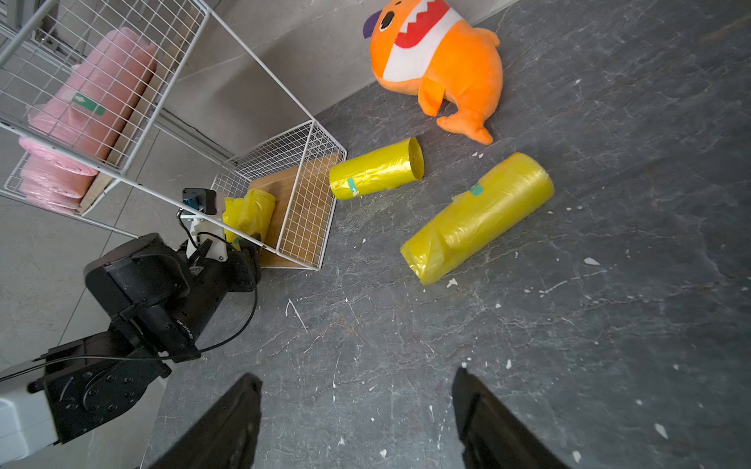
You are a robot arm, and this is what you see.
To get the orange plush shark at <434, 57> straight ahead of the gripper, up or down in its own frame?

Go up.

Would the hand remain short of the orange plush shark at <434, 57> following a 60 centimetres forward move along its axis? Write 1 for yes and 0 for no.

0

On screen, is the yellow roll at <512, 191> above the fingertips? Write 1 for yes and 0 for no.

1.

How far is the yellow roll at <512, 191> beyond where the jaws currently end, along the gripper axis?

About 15.2 centimetres, forward only.

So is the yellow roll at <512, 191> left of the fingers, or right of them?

Should be right.

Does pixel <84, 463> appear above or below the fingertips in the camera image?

In the camera image, pixel <84, 463> is below the fingertips.

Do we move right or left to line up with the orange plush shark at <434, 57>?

From what I can see, right.

